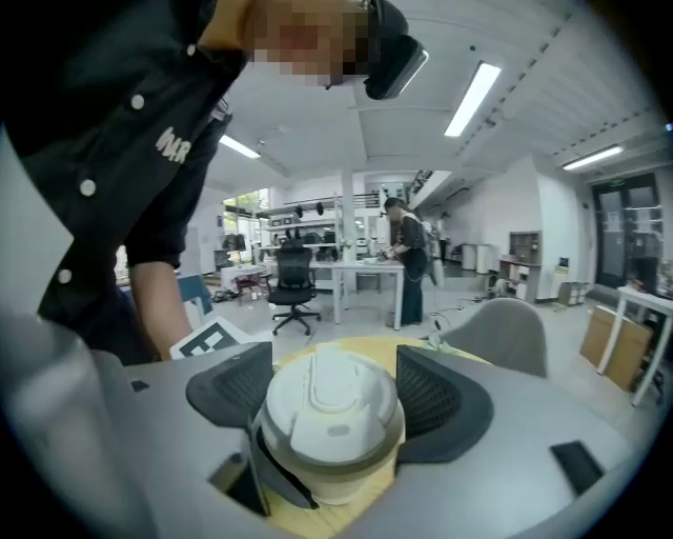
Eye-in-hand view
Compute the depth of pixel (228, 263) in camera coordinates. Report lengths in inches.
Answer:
206.4 inches
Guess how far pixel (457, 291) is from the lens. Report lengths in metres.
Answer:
2.877 metres
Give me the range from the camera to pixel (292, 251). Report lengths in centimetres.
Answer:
232.2 centimetres
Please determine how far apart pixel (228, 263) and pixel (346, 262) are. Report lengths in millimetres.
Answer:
5163 millimetres
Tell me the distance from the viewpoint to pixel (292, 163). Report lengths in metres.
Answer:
3.252 metres
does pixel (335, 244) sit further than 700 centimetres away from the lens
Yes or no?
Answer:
no
